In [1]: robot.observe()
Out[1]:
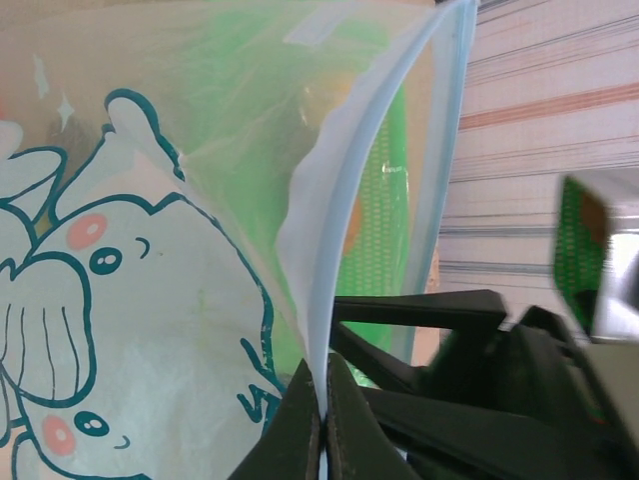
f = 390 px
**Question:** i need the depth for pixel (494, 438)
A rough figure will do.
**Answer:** 10 cm

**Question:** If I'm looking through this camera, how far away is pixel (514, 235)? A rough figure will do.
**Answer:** 75 cm

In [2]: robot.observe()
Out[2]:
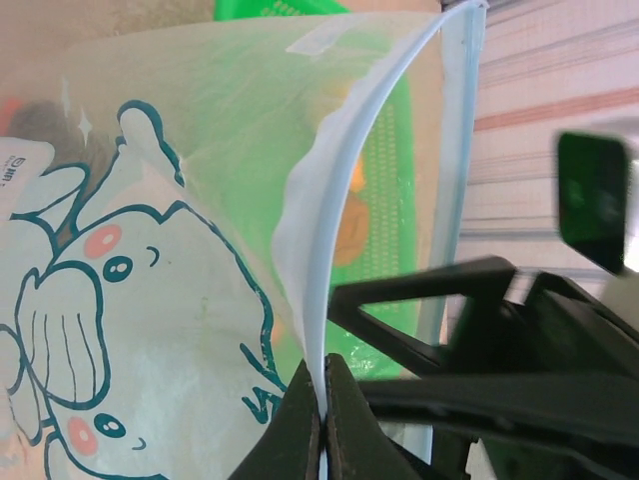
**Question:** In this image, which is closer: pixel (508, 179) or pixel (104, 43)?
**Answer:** Pixel (104, 43)

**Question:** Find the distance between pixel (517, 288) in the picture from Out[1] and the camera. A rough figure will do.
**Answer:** 75 cm

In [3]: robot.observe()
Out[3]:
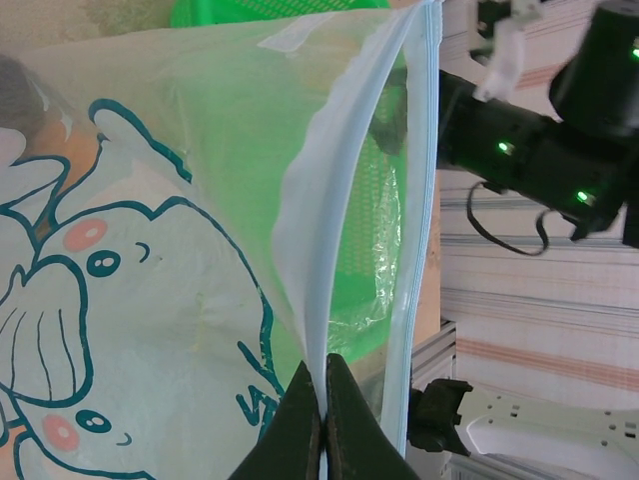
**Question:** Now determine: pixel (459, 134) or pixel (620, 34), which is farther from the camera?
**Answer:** Pixel (459, 134)

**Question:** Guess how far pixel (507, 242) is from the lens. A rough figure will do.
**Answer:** 75 cm

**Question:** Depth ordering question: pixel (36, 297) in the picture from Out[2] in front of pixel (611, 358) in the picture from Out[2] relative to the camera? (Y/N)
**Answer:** N

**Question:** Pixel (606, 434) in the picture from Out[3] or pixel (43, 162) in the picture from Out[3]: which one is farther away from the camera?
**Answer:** Pixel (606, 434) in the picture from Out[3]

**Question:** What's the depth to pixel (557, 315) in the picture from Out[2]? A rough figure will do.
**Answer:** 14 cm

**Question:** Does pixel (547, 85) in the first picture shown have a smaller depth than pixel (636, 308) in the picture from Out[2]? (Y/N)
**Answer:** N

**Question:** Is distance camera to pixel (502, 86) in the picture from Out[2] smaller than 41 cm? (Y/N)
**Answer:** N

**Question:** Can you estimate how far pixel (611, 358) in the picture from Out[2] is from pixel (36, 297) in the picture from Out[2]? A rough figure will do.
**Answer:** 24 cm

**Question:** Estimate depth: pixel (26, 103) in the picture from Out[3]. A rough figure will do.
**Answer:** 26 cm

